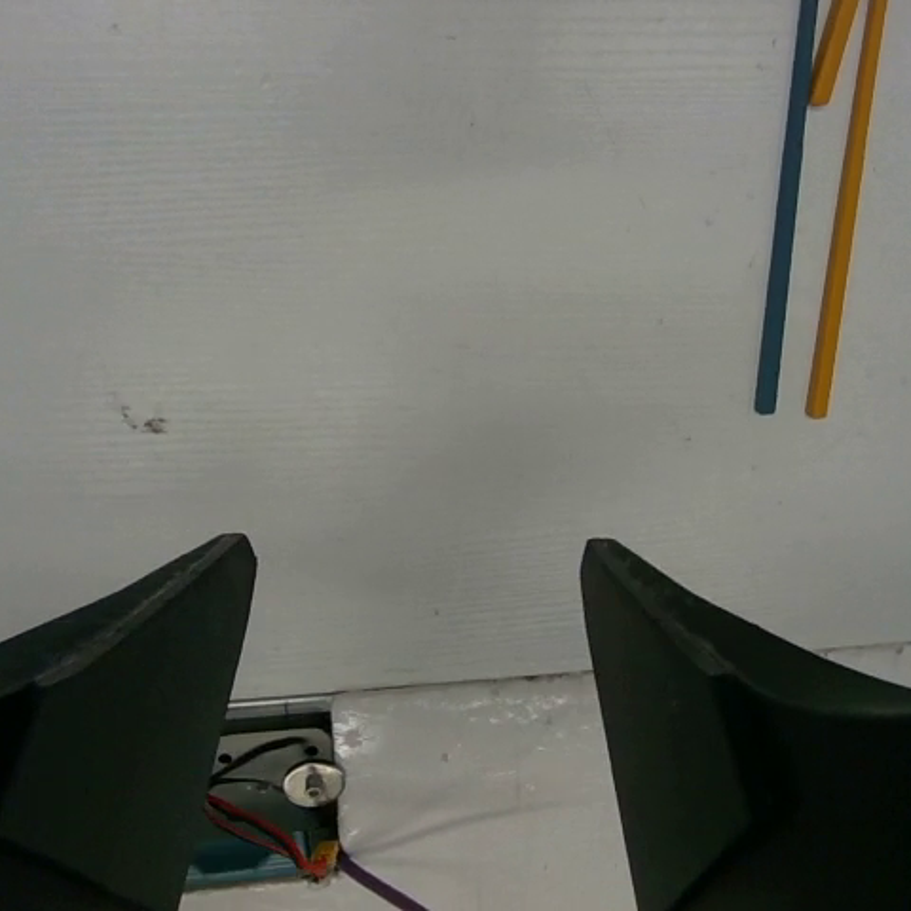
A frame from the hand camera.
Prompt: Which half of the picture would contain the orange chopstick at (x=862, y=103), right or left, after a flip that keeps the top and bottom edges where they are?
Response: left

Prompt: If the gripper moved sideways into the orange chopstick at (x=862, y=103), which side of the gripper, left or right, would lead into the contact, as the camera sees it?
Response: right

